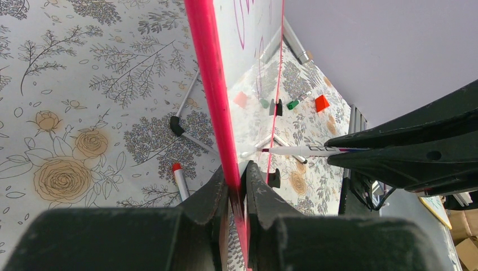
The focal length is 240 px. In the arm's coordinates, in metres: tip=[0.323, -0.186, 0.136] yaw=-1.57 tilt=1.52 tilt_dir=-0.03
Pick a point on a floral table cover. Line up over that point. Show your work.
Floral table cover: at (84, 84)
Where the gripper would land: (236, 168)
Offset right in the image ≈ -0.104 m
Offset up in the image ≈ 0.117 m
Image right, in the arm's axes = (cos(yaw), sin(yaw)) = (cos(-1.57), sin(-1.57)) = (0.001, -1.000)
Image up, in the arm's axes = (-sin(yaw), cos(yaw)) = (1.000, 0.001)
Move = offset right × image right + offset up × image up = -0.104 × (0.001, -1.000) + 0.117 × (1.000, 0.001) = (0.117, 0.104) m
Goal = tip + move = (0.323, -0.186) + (0.117, 0.104) = (0.440, -0.082) m
Distance to move = √(0.117² + 0.104²) = 0.157 m
Lined up to begin with (within 0.02 m)? 0.157 ≥ 0.02, so no
